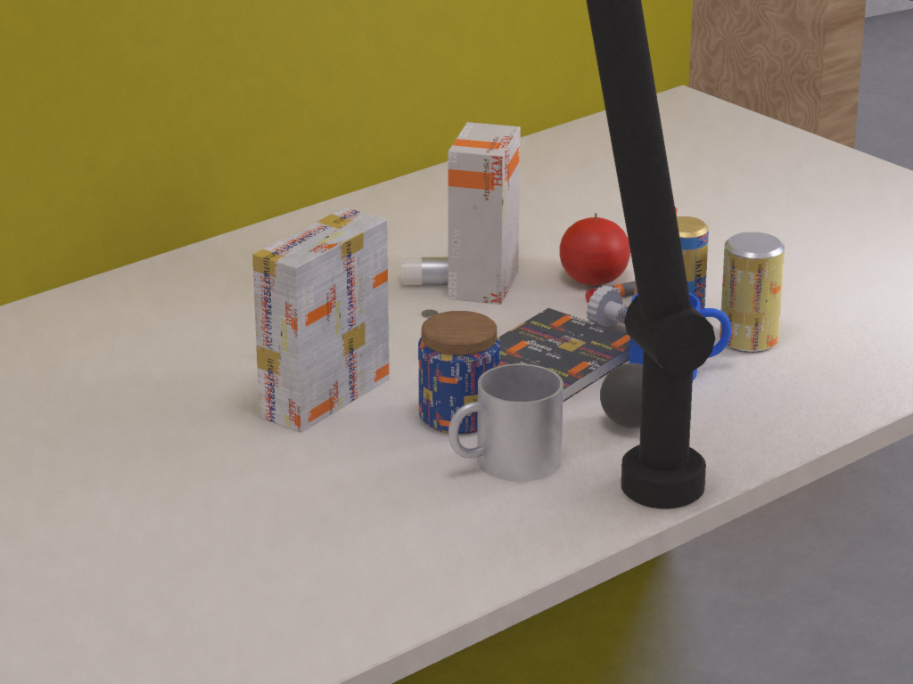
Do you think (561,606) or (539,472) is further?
(561,606)

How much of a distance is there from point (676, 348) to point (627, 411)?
20.5 centimetres

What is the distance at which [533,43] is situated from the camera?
3.236m

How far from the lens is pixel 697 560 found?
12.229 feet

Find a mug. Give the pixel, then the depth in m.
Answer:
(515,423), 2.414 m

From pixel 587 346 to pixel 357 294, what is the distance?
0.284m

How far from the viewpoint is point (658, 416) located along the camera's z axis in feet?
7.763

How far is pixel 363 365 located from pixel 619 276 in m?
0.398

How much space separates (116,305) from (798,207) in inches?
34.43

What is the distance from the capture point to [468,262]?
279.8 centimetres

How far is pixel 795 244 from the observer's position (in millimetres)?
2965

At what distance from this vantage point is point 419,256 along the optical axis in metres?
2.933

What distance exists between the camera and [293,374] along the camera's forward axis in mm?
2509

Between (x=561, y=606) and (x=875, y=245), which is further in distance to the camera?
(x=561, y=606)

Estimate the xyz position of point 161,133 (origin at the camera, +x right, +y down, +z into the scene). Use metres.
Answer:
(-0.350, -0.248, 2.879)

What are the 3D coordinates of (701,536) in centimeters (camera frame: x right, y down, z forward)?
(38.3, 30.5, 379.1)

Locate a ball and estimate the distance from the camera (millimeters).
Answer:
[623,394], 2506 millimeters

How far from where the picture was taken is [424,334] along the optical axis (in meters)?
2.504

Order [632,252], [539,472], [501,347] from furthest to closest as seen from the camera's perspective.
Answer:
[501,347] > [539,472] > [632,252]
